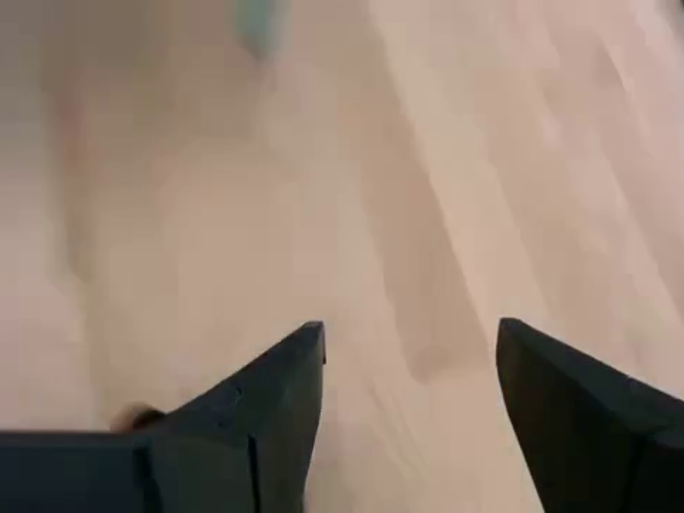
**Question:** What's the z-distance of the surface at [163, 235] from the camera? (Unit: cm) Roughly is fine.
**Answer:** 24 cm

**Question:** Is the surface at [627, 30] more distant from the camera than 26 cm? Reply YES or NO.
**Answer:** YES

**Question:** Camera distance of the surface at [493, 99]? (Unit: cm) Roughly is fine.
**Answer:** 32 cm

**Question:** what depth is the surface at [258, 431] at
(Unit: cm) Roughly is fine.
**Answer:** 6 cm

